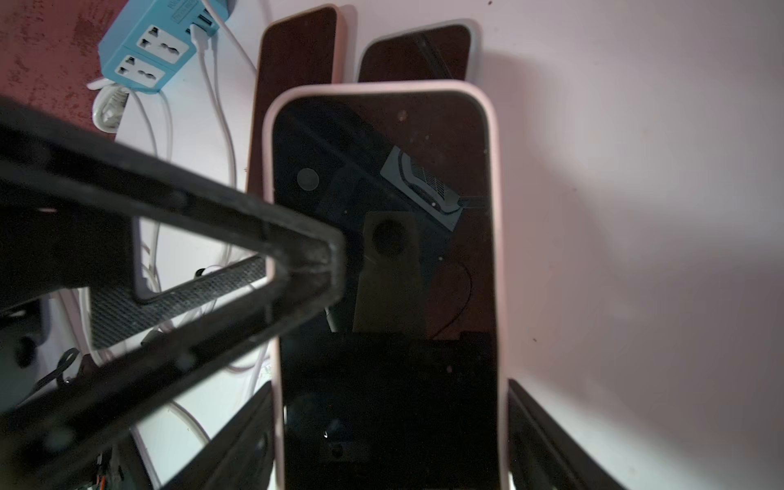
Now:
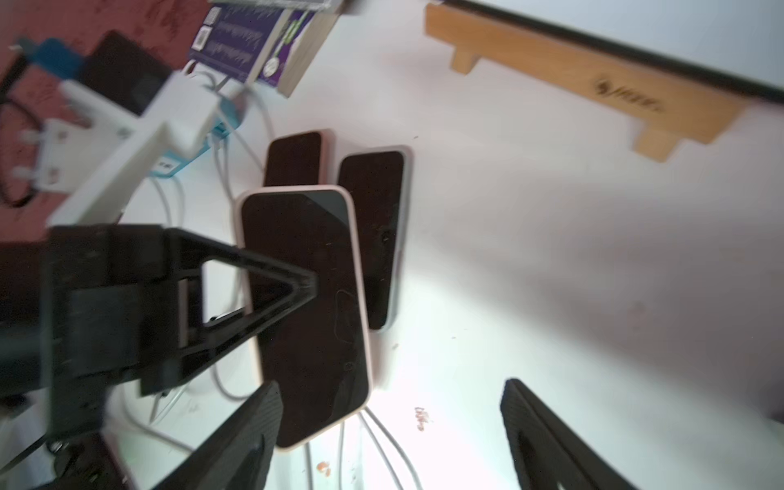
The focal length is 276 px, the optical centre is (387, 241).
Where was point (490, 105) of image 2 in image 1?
out of view
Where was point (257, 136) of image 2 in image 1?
[250, 26]
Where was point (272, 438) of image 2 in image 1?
on the gripper
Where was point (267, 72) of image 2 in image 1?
out of view
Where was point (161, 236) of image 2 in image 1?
moved
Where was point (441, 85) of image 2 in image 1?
out of view
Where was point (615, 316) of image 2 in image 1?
out of view
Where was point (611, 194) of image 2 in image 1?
out of view
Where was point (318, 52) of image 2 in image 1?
out of view
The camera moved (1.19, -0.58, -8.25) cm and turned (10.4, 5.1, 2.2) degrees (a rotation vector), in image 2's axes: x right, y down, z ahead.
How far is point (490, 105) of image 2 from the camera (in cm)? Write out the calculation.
Match in image 1: out of view, so can't triangulate
Depth ~ 23.0 cm
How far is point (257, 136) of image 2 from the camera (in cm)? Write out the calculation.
Match in image 1: (250, 26)
Lens distortion: small, but non-square pixels can throw off triangulation
Depth ~ 34.6 cm
